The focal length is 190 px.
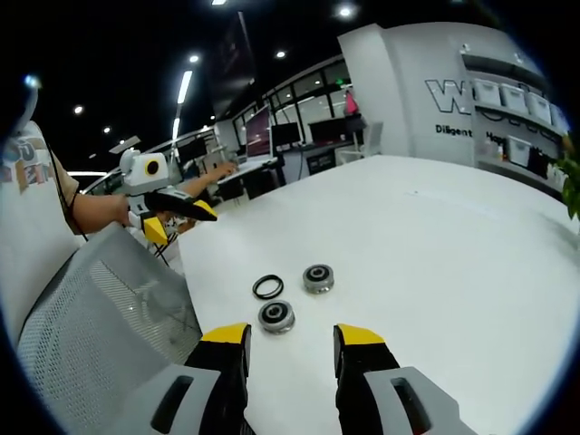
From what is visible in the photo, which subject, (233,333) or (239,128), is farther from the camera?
(239,128)

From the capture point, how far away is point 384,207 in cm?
42.3

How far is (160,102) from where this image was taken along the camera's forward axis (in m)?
2.158

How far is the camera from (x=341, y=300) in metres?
0.226

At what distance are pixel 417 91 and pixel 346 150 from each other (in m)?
1.173

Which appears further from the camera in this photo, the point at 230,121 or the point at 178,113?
the point at 230,121

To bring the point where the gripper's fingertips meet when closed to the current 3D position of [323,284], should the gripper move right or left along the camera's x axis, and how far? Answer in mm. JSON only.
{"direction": "right", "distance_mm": 37}

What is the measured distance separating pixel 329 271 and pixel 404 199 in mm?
332

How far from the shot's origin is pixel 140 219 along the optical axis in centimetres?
20.4

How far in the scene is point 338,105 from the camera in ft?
8.675

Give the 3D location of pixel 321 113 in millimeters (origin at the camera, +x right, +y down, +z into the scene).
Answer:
(524, -2087, 2955)

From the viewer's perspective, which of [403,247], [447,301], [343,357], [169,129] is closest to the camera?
[343,357]

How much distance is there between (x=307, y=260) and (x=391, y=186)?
1.338 feet

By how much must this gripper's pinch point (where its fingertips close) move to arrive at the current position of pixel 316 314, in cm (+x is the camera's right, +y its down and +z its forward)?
(2.6, 4.0, 9.0)

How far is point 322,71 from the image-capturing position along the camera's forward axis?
7.921 feet

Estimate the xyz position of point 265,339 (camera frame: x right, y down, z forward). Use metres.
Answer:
(-0.031, 0.127, 0.197)

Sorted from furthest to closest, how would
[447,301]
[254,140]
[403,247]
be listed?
1. [254,140]
2. [403,247]
3. [447,301]

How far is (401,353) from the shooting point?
5.51 inches

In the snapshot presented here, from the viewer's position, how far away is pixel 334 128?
7.657ft

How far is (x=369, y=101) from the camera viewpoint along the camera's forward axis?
66.52 inches

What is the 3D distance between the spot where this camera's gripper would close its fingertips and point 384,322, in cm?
12.2

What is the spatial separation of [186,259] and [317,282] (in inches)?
12.77

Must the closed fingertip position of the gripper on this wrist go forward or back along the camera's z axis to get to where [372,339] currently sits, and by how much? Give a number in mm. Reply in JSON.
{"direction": "back", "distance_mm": 46}

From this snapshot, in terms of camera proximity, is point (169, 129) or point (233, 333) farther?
point (169, 129)

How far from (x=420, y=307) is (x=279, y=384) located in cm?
18.0

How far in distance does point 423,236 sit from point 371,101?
2.126 metres

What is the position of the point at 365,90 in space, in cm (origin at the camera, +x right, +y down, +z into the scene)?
(84.2, -160.4, 164.5)
